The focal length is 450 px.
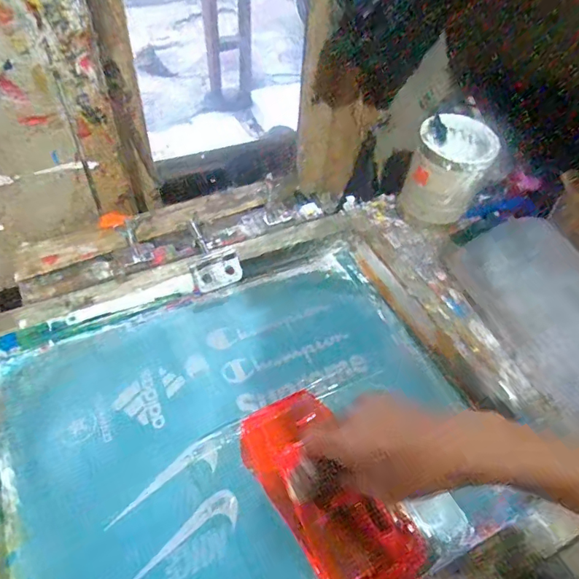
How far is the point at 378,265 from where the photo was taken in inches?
24.88

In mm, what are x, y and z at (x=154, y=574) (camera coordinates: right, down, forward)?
(-121, 256, 408)

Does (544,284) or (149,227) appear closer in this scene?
(544,284)

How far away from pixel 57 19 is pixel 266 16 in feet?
6.814

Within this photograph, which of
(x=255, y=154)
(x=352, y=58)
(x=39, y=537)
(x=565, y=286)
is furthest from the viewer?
(x=255, y=154)

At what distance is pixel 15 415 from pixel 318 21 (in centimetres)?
73.8

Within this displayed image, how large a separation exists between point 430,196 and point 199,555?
0.537m

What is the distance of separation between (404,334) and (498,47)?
18.90 inches

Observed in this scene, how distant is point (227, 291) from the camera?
2.031 feet

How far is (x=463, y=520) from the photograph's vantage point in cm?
44.4

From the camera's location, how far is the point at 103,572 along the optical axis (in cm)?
40.6

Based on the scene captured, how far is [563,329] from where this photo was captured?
1.769 feet

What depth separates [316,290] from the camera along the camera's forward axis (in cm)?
63.3

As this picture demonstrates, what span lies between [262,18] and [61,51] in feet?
6.757

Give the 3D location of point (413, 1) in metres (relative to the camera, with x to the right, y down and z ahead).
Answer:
(0.198, -0.460, 0.725)

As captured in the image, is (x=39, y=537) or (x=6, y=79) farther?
(x=6, y=79)

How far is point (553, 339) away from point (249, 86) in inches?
90.27

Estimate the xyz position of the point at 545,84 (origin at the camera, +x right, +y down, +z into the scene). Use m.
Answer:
(0.388, -0.310, 0.689)

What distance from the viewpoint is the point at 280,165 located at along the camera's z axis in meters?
0.943

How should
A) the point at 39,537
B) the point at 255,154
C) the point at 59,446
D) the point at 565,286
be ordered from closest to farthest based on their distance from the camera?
the point at 39,537
the point at 59,446
the point at 565,286
the point at 255,154

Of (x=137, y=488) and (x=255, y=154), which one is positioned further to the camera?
(x=255, y=154)

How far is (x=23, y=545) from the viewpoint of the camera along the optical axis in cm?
41.2

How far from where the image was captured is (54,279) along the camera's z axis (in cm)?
60.2
